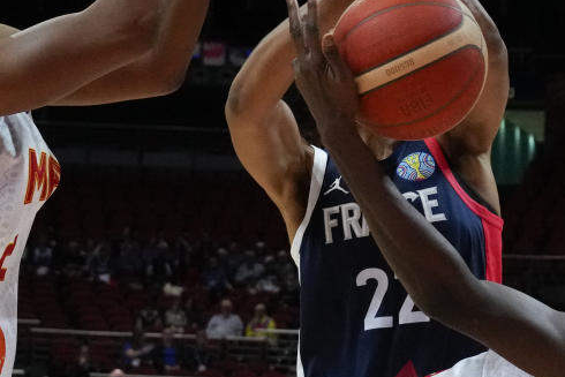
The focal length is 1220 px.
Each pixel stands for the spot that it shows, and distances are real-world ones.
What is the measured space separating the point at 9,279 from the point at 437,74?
101 centimetres

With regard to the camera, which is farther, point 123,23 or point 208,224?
point 208,224

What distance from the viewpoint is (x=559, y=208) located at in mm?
19684

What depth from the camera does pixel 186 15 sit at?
2624 mm

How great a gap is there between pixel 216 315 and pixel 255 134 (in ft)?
43.5

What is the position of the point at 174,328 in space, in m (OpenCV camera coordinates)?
(-1.44, 1.86, 16.52)

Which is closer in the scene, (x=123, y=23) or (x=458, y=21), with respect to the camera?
(x=123, y=23)

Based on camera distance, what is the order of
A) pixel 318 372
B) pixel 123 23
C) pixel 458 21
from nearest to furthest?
pixel 123 23
pixel 458 21
pixel 318 372

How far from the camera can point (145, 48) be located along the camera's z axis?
229 centimetres

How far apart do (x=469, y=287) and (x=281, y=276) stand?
1590cm

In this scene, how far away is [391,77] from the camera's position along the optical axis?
258cm

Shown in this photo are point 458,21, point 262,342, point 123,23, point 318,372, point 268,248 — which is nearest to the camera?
point 123,23

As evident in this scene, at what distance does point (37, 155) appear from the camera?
102 inches

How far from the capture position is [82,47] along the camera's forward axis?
2.25 meters

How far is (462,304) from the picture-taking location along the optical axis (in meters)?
2.36

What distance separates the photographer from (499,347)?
2346 mm

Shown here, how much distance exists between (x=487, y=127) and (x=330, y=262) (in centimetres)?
60

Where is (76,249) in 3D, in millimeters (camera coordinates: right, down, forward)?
(-3166, 936, 19002)

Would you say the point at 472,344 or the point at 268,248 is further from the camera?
the point at 268,248

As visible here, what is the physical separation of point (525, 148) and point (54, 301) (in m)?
9.07

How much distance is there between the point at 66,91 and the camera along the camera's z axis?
2339 mm

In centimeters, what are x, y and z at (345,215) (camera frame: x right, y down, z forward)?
(17, 7, 330)

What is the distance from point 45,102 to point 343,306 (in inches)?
47.2
